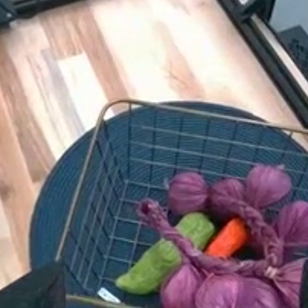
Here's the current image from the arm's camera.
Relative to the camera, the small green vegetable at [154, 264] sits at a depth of 51.4 cm.
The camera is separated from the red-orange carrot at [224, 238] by 54.9 cm.
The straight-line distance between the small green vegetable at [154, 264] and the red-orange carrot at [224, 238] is 8.9 cm.
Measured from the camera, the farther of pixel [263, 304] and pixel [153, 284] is pixel [153, 284].
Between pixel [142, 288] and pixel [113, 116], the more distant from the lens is pixel [113, 116].
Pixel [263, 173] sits 53.6 cm from the camera.
